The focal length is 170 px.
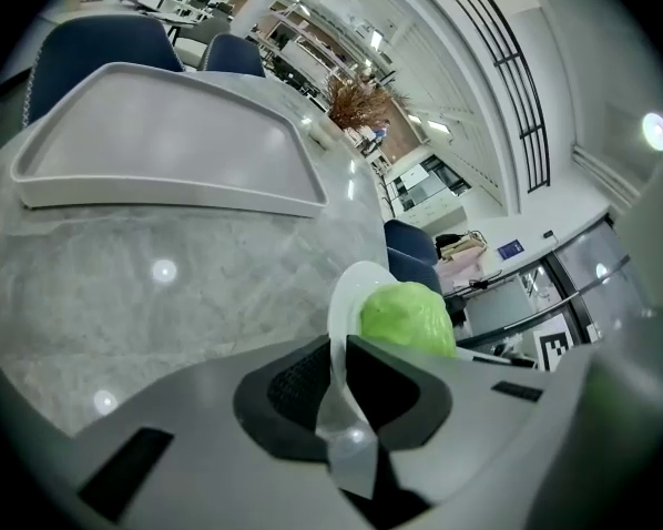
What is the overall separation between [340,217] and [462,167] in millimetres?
5873

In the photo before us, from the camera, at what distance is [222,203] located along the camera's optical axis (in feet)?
0.510

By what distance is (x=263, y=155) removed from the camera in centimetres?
22.8

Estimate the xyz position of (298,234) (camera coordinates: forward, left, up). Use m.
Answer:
(0.242, 0.048, 0.045)

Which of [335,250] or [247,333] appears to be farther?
[335,250]

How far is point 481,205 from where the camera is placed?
3.048 metres

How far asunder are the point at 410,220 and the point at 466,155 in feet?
8.141

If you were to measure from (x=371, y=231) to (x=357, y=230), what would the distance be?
3.17 inches

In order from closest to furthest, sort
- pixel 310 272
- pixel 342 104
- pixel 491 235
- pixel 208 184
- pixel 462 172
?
pixel 208 184 → pixel 310 272 → pixel 342 104 → pixel 491 235 → pixel 462 172

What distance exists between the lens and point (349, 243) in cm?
33.6

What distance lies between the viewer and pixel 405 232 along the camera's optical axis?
0.845 metres

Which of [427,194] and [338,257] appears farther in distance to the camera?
[427,194]

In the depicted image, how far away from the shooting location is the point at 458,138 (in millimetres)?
2916

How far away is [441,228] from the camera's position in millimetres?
3568

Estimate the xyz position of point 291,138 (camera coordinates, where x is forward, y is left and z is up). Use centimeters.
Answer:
(30.1, 8.9, 27.1)

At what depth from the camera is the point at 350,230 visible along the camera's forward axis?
0.361m

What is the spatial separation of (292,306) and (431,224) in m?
4.252
